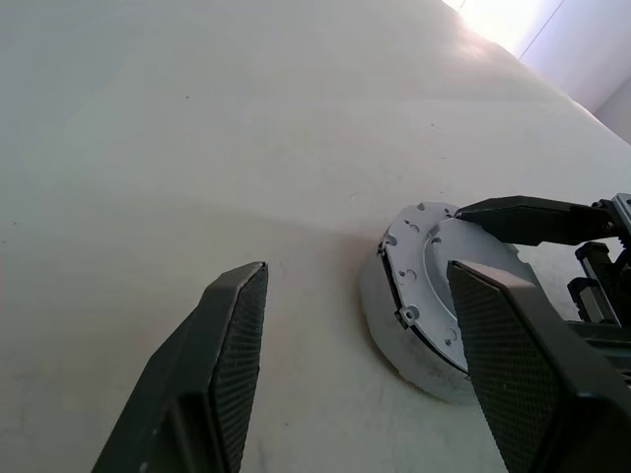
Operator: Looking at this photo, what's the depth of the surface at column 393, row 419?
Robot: 0.156 meters
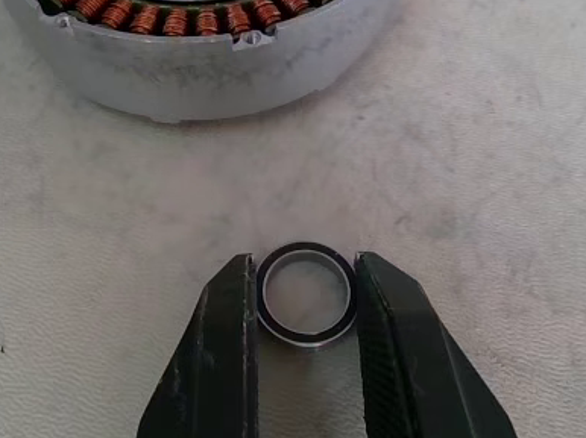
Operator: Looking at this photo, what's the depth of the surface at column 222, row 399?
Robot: 0.070 meters
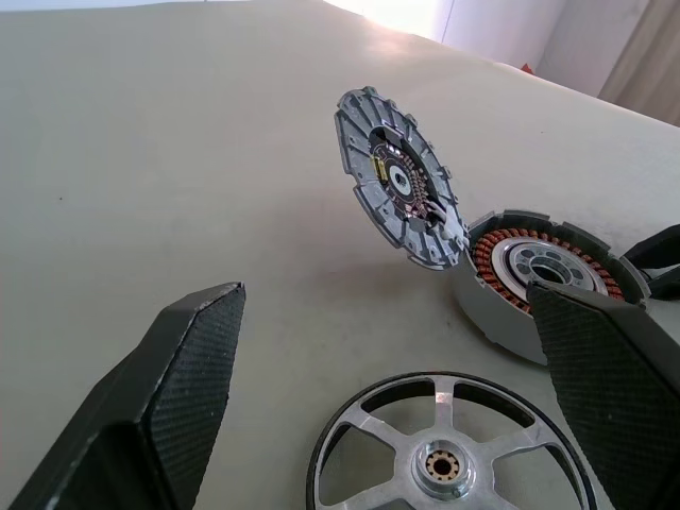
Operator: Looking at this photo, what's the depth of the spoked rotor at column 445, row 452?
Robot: 0.128 meters
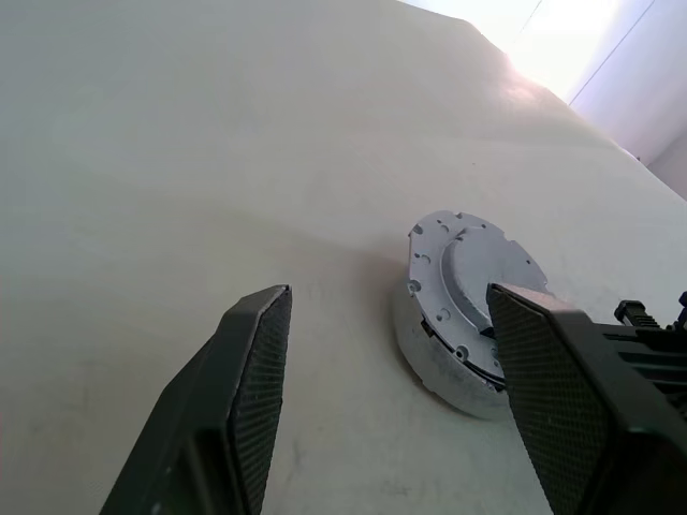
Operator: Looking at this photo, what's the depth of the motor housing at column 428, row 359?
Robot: 0.180 meters
